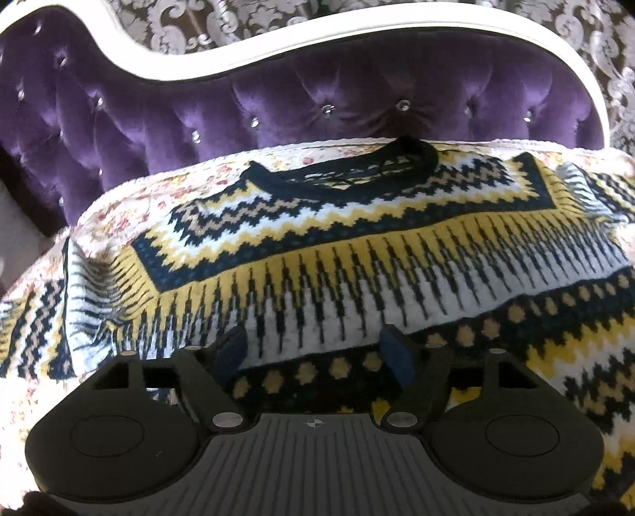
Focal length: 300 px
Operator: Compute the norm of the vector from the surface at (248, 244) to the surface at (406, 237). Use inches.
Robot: Somewhere around 4.4 inches.
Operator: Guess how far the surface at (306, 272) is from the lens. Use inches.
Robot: Around 7.1 inches.
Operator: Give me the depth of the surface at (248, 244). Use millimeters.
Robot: 211 millimeters.
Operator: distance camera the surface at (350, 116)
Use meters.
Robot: Estimated at 0.318 meters.
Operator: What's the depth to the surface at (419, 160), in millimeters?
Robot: 263 millimeters from the camera.
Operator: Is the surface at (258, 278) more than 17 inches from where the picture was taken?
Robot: no
